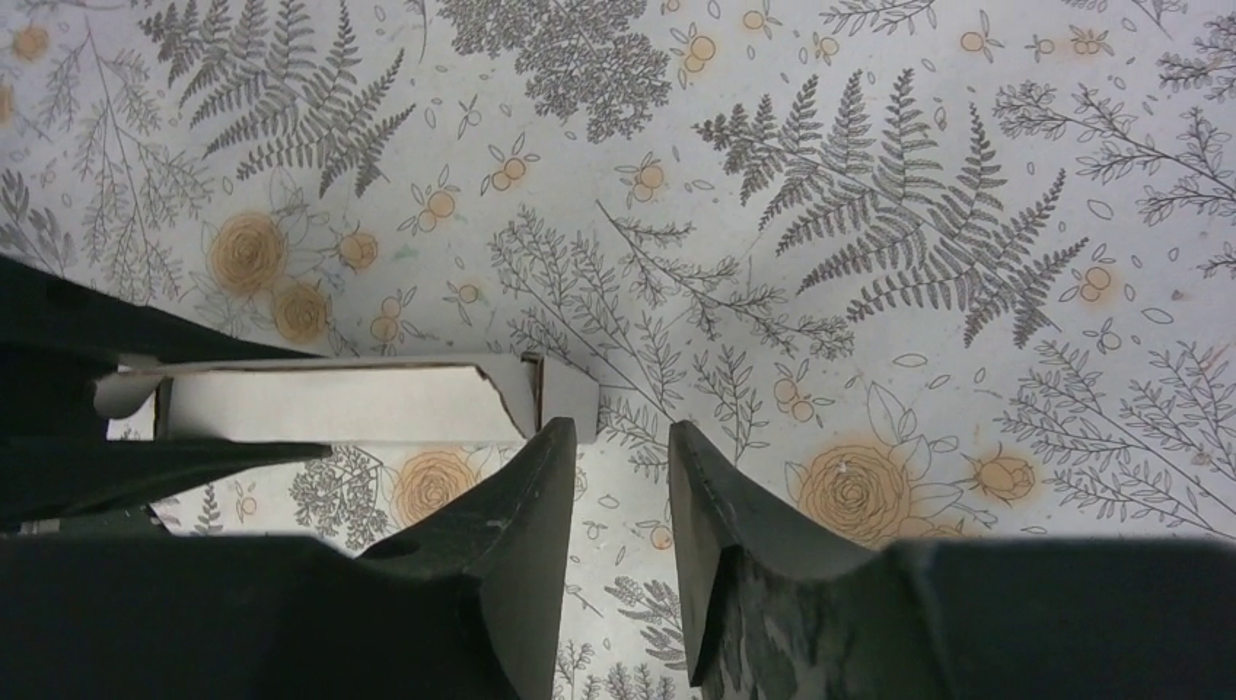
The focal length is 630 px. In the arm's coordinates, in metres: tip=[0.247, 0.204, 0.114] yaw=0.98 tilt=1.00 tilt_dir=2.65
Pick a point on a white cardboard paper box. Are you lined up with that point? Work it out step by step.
White cardboard paper box: at (443, 397)
Going straight down, the gripper lands at: (666, 432)
Offset right in the image ~ -0.057 m
Offset up in the image ~ 0.011 m
Image right, in the arm's axes = (cos(yaw), sin(yaw)) = (cos(0.98), sin(0.98)) = (0.557, 0.830)
Image up, in the arm's axes = (-sin(yaw), cos(yaw)) = (-0.830, 0.557)
Move = offset right * image right + offset up * image up = -0.057 * (0.557, 0.830) + 0.011 * (-0.830, 0.557) = (-0.041, -0.041) m
New position = tip + move = (0.247, 0.204) + (-0.041, -0.041) = (0.206, 0.163) m
Distance to move = sqrt((-0.041)**2 + (-0.041)**2) = 0.058 m
Lined up (within 0.02 m)? 0.058 >= 0.02, so no
